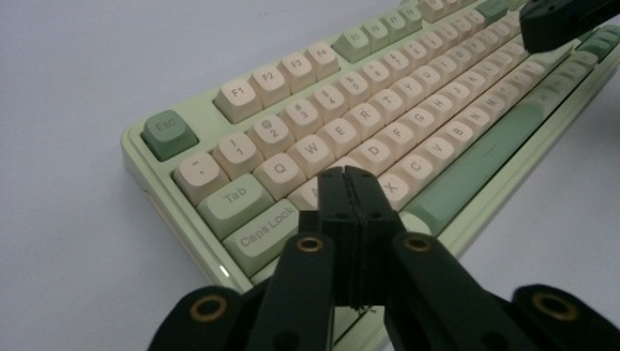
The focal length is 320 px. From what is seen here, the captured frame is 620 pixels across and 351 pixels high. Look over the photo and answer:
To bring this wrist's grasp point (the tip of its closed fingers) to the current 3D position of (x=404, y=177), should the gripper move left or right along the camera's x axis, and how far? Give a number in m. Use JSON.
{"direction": "right", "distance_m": 0.034}

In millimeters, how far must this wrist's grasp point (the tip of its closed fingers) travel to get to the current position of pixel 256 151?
48

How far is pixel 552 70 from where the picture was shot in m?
0.222

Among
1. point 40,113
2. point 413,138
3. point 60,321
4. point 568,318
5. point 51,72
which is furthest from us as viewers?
point 51,72

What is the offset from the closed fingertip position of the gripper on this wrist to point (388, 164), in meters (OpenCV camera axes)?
(0.028, -0.013, 0.040)

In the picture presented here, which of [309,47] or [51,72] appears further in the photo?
[51,72]

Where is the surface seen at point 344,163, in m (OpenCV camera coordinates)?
(0.016, -0.006, 0.149)

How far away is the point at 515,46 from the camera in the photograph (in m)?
0.224

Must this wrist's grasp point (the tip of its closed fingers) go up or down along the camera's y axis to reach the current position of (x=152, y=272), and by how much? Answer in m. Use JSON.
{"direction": "down", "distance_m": 0.036}

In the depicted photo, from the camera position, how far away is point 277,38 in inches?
9.91

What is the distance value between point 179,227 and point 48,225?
0.072 metres

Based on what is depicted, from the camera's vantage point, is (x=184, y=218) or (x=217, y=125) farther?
(x=217, y=125)

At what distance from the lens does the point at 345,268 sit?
0.244ft

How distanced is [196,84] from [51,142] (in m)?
0.089

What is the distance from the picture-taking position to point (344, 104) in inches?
6.63

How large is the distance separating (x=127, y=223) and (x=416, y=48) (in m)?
0.193

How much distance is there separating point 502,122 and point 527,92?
0.044 m

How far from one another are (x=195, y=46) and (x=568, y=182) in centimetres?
26.9

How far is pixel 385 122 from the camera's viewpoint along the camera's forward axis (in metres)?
0.172

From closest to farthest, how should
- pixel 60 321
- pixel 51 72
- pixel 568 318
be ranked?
pixel 568 318, pixel 60 321, pixel 51 72

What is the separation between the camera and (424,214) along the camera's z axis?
13.9 centimetres

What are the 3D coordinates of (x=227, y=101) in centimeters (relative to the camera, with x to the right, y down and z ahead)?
(-4.0, -3.6, 15.4)

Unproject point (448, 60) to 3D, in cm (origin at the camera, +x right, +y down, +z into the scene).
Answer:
(8.9, -7.4, 20.3)

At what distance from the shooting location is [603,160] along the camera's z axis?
0.209m

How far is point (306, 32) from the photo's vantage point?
0.853 feet

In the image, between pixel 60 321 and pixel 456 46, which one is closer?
pixel 60 321

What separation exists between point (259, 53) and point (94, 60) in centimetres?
11.4
